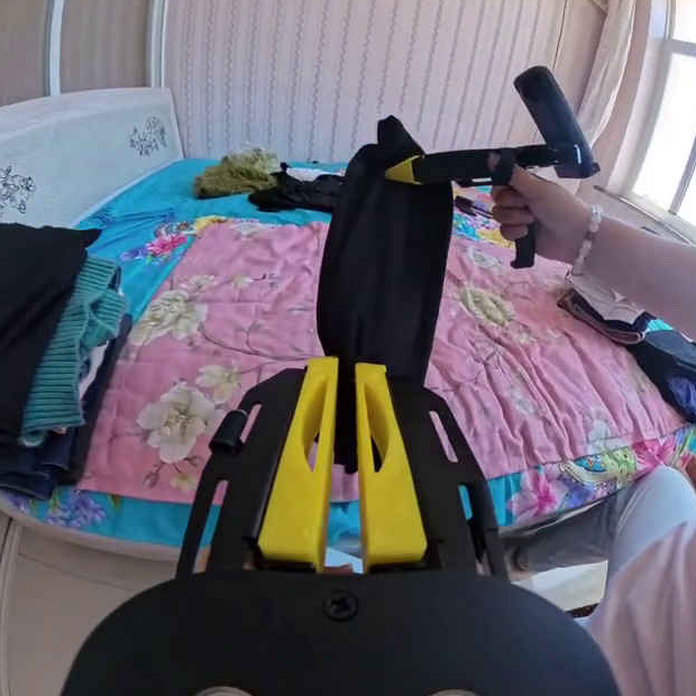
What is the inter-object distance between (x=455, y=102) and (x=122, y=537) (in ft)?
8.744

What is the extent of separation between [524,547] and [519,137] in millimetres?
2611

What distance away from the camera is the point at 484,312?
785 mm

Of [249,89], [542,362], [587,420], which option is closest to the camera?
[587,420]

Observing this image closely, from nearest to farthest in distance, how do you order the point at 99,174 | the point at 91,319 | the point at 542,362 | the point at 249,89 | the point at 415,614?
the point at 415,614
the point at 91,319
the point at 542,362
the point at 99,174
the point at 249,89

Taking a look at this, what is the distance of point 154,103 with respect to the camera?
1292mm

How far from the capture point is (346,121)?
5.964 feet

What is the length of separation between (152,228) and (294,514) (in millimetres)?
1202

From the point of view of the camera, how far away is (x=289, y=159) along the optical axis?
6.386 ft

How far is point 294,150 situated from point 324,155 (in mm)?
211

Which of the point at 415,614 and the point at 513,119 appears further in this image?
the point at 513,119

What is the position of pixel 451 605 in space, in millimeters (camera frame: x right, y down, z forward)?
(19, 46, 43)

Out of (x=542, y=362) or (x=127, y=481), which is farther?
(x=542, y=362)

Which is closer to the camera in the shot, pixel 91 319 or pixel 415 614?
pixel 415 614

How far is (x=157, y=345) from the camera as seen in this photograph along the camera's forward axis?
0.533 m

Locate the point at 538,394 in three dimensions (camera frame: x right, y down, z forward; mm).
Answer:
(386, 92, 568)

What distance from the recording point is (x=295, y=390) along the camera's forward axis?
10.1 centimetres

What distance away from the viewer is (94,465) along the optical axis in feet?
1.181

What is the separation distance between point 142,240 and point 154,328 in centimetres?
52.0

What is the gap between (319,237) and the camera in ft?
3.042

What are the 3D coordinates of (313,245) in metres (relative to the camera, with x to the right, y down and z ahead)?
(-0.101, -0.302, 0.898)

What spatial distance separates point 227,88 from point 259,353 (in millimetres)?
2062

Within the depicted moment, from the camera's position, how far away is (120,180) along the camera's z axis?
113.8cm
